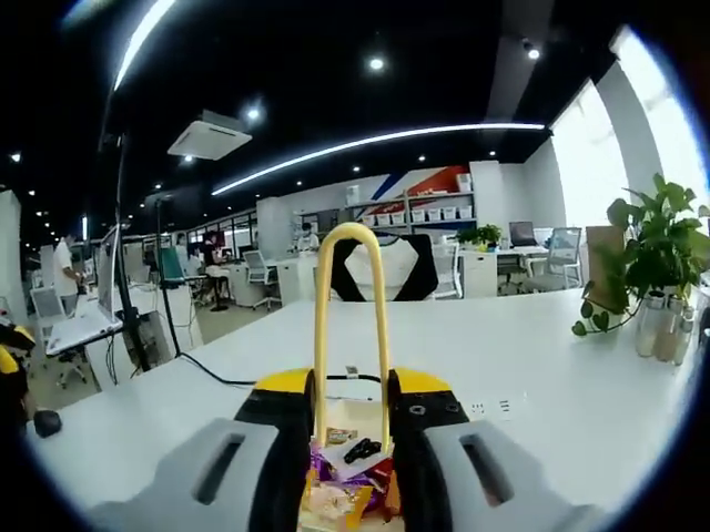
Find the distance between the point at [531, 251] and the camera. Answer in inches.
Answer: It's about 77.9 inches away.
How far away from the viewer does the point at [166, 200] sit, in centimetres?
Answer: 134.2 centimetres or so.
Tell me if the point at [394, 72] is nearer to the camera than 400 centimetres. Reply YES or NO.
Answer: YES
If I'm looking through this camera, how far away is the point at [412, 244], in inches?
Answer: 38.4 inches.
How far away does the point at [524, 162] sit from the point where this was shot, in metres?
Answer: Roughly 3.489 metres from the viewpoint.
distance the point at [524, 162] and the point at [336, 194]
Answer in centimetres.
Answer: I'd say 429.4 centimetres.
